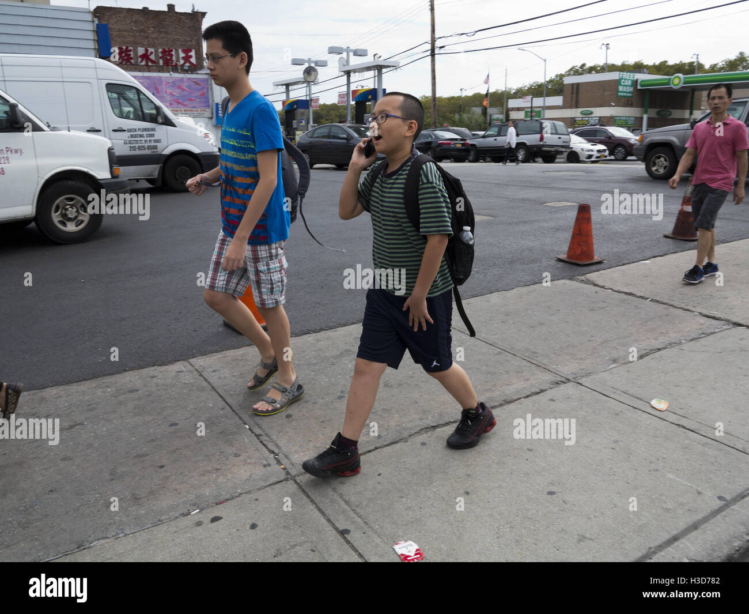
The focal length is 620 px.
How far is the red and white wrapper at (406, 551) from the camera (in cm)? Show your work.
Edges: (394, 551), (422, 551)
Actual size: about 10.7 cm
Size in the image = 422 - 394 = 28 px
Distance = focal length * actual size / size in the image = 620 * 10.7 / 28 = 236.9 cm
